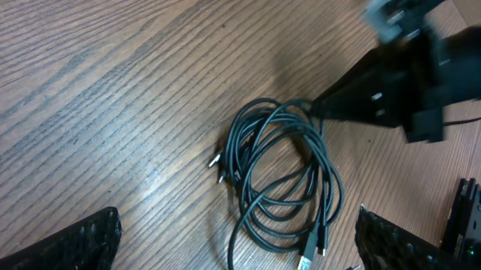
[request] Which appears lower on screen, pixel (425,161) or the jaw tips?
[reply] the jaw tips
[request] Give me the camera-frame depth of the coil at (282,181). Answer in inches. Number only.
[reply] 10.2
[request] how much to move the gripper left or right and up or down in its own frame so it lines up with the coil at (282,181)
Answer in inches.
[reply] right by 1.7, then down by 3.4
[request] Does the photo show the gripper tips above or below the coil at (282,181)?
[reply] below
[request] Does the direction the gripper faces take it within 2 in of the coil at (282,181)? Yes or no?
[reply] no
